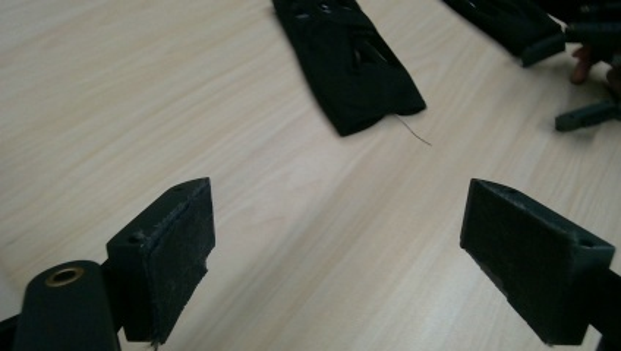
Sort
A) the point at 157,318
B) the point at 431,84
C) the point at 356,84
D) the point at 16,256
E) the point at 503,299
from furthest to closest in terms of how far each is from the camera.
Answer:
the point at 431,84
the point at 356,84
the point at 503,299
the point at 16,256
the point at 157,318

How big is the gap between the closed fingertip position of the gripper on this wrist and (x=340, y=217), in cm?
12.0

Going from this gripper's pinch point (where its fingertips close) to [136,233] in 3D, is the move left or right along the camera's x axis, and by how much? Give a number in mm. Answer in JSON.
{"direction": "left", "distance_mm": 45}

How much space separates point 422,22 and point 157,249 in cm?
39.7

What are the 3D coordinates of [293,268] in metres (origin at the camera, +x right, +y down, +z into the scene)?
(-0.011, 0.061, 0.209)

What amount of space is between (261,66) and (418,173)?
0.555 ft

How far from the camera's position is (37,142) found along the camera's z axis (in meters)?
0.224

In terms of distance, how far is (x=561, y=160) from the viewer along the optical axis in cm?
29.3

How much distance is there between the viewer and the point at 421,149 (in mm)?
273

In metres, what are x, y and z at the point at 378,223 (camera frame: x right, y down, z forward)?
(0.050, 0.035, 0.234)

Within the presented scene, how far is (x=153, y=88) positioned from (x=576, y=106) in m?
0.419

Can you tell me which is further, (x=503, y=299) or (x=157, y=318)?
(x=503, y=299)

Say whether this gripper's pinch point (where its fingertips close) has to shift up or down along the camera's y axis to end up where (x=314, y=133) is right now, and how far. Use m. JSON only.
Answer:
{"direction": "up", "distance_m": 0.042}

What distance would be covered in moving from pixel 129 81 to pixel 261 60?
11.4cm

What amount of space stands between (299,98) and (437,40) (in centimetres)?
19.1

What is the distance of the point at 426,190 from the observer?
0.253 m

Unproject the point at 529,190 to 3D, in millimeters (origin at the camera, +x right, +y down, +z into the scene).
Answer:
(187, 13, 269)

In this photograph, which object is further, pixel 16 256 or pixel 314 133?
pixel 314 133

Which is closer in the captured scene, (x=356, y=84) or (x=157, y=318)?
(x=157, y=318)

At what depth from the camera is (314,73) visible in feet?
0.928

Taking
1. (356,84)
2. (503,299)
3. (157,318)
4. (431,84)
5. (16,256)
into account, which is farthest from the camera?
(431,84)

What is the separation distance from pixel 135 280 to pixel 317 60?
26.3 cm

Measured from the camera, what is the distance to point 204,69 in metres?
0.281

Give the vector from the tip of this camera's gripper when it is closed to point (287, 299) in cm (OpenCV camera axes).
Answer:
(-2.4, 7.0, 8.6)

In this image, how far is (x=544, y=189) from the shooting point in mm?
272

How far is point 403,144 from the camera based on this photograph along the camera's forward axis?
0.896 feet

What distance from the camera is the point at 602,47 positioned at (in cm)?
32.1
